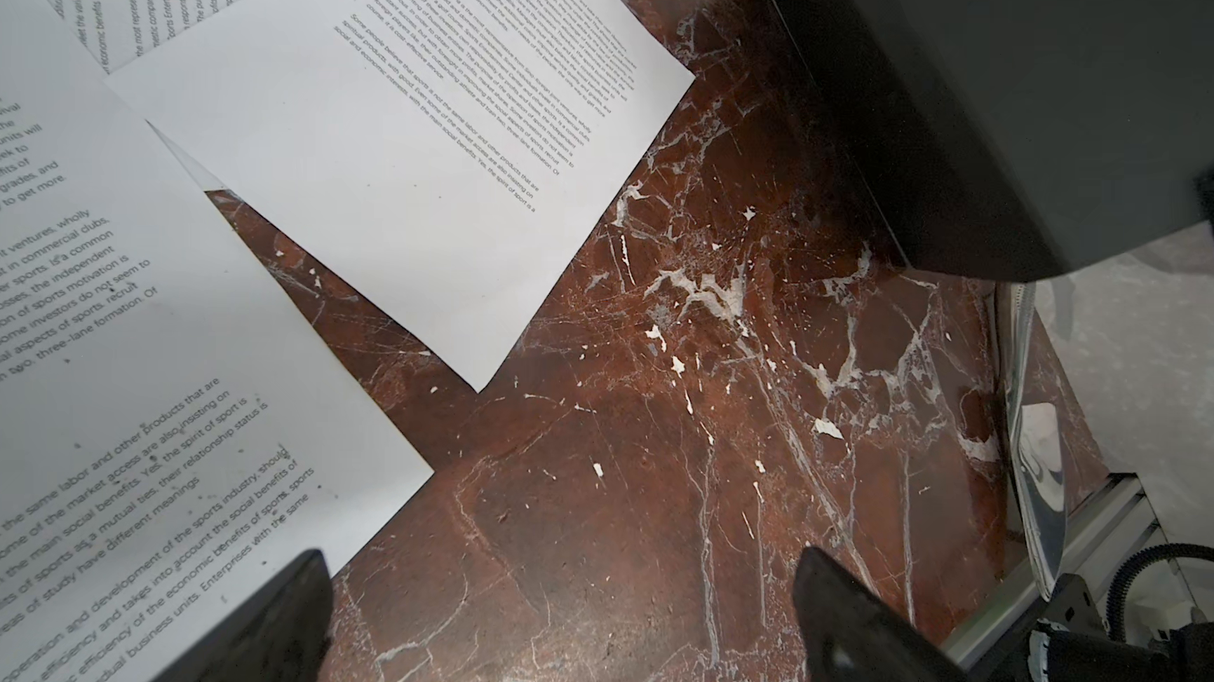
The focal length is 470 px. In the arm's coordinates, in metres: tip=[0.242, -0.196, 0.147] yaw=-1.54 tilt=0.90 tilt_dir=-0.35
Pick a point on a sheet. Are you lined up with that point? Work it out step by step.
Sheet: pixel (444, 126)
Going straight down, the gripper lands at: (426, 532)
Offset right in the image ≈ -0.008 m (as if seen from straight overhead; perspective puts the point's pixel right of the landing spot)
Offset up in the image ≈ 0.200 m
Image right, in the arm's axes = (cos(yaw), sin(yaw)) = (cos(-1.54), sin(-1.54)) = (0.031, -1.000)
Image up, in the arm's axes = (-sin(yaw), cos(yaw)) = (1.000, 0.031)
Move = offset right × image right + offset up × image up = -0.008 × (0.031, -1.000) + 0.200 × (1.000, 0.031) = (0.200, 0.014) m
Target = tip + move = (0.242, -0.196) + (0.200, 0.014) = (0.442, -0.182) m
Distance to move = √(0.200² + 0.014²) = 0.200 m
Lined up (within 0.02 m)? 0.200 ≥ 0.02, so no
